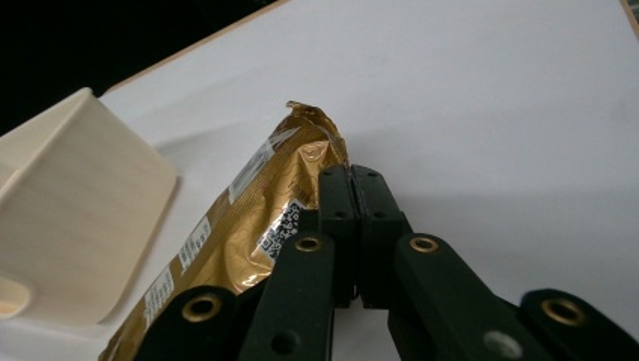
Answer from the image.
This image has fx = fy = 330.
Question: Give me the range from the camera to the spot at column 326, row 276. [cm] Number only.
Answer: 6.2

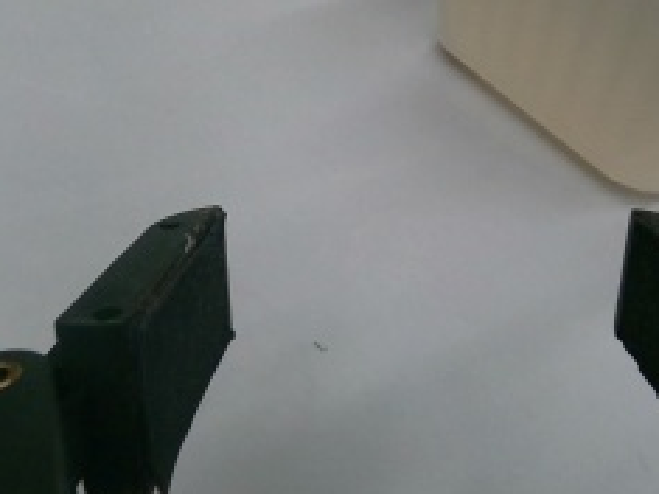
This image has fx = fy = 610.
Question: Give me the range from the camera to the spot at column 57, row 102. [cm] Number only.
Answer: 24.8

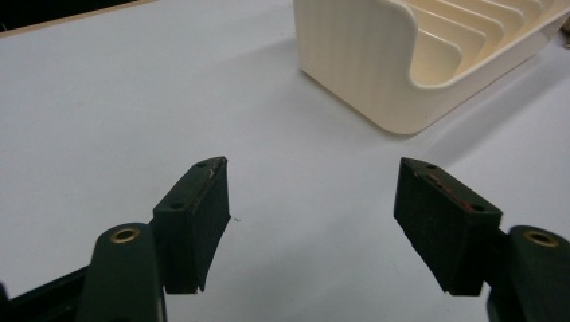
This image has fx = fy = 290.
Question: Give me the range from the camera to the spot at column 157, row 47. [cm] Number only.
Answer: 31.1

